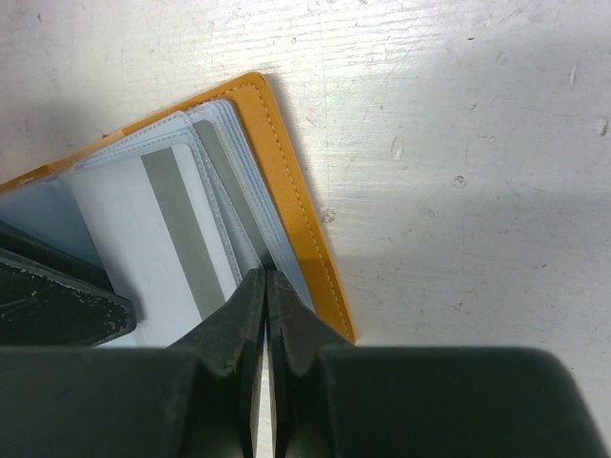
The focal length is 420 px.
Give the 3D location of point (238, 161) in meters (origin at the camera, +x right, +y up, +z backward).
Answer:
(-0.023, 0.022, -0.137)

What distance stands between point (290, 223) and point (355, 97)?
4.7 cm

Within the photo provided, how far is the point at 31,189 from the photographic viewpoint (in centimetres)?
16.0

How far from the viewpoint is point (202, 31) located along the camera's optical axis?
137mm

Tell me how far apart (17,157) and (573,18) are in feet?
0.690

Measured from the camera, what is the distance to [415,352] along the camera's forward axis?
0.035m

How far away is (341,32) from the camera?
126 millimetres

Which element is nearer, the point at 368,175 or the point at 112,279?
the point at 368,175

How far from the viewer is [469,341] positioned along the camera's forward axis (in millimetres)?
147

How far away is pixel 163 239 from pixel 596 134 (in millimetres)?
140

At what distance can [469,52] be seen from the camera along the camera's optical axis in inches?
4.72

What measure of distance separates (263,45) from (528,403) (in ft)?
0.420

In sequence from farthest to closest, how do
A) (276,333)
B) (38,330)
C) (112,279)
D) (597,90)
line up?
(112,279) → (38,330) → (597,90) → (276,333)

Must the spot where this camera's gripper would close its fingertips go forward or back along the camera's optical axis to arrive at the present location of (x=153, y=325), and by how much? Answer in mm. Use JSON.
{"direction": "forward", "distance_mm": 20}

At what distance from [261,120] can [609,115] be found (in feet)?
0.322

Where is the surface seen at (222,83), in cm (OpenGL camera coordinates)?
(-2.9, 5.0, -14.1)

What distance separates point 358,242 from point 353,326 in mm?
34

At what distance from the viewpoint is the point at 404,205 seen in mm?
138

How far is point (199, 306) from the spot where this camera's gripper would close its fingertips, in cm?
3.2

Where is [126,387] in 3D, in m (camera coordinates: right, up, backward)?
(-0.014, -0.012, -0.031)

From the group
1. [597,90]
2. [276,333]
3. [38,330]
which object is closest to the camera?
[276,333]

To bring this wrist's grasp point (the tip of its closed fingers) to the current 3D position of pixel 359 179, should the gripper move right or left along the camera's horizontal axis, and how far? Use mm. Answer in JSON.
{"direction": "right", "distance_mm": 32}

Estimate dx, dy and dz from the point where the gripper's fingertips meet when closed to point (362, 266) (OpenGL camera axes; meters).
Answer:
(0.034, 0.005, 0.000)

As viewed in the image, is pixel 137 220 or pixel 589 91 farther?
pixel 137 220

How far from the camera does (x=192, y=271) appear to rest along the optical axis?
0.506 ft

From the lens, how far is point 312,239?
14.6cm

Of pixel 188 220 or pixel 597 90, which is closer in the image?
pixel 597 90
